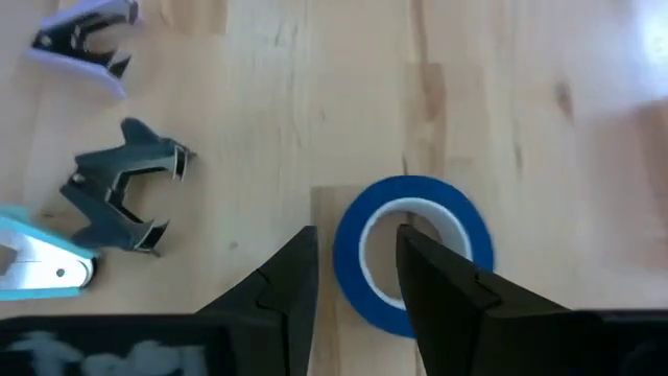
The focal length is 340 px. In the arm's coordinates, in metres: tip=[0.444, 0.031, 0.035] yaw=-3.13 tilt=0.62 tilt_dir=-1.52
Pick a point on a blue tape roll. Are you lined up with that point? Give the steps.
Blue tape roll: pixel (355, 244)
Going straight down, the gripper lands at: (360, 250)
Offset right in the picture ≈ -0.002 m
Offset up in the picture ≈ 0.002 m
Picture right, in the arm's axes = (cos(yaw), sin(yaw)) = (cos(-3.13), sin(-3.13)) = (-1.000, -0.012)
Picture up, in the arm's axes = (-sin(yaw), cos(yaw)) = (0.012, -1.000)
Move = offset right × picture right + offset up × picture up = -0.002 × (-1.000, -0.012) + 0.002 × (0.012, -1.000) = (0.002, -0.002) m
Goal = tip + move = (0.444, 0.031) + (0.002, -0.002) = (0.446, 0.029) m
Length of the move = √(0.002² + (-0.002)²) = 0.003 m
Lined up (within 0.02 m)? 0.003 < 0.02, so yes
